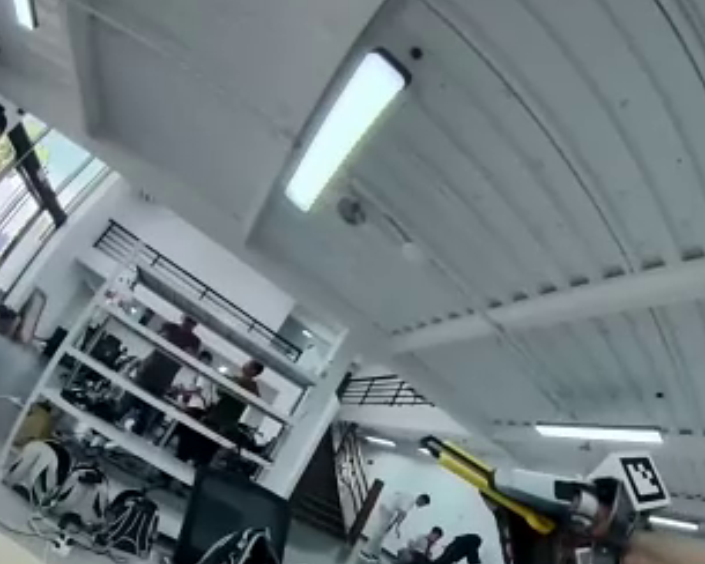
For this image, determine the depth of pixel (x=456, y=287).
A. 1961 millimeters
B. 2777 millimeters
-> B
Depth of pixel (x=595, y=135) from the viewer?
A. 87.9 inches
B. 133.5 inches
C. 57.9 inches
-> C
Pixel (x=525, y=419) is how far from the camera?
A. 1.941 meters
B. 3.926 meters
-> B
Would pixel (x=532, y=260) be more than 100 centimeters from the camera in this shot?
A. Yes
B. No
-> A
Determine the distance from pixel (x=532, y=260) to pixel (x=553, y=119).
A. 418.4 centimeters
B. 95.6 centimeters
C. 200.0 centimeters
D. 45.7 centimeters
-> B
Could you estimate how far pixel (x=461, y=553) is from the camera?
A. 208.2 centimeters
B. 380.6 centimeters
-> B
